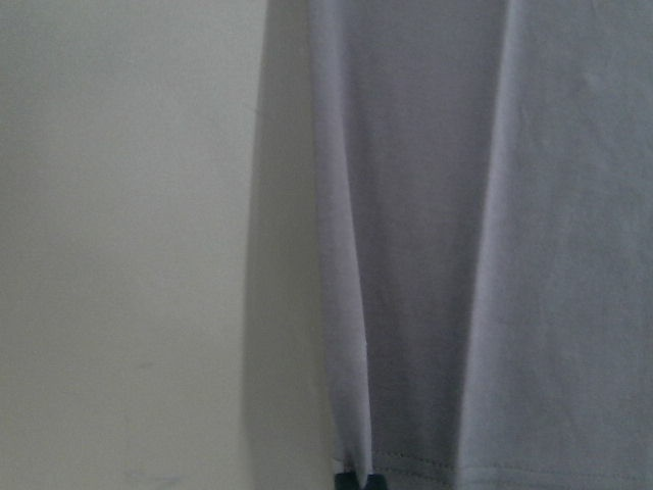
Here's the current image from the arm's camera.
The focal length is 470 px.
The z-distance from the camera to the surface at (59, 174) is 7.1 in.
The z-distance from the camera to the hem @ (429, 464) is 7.6 in.
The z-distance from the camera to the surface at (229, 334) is 7.4 in.
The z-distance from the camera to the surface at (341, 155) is 7.9 in.
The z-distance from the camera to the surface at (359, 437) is 6.6 in.
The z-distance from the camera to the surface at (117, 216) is 7.2 in.
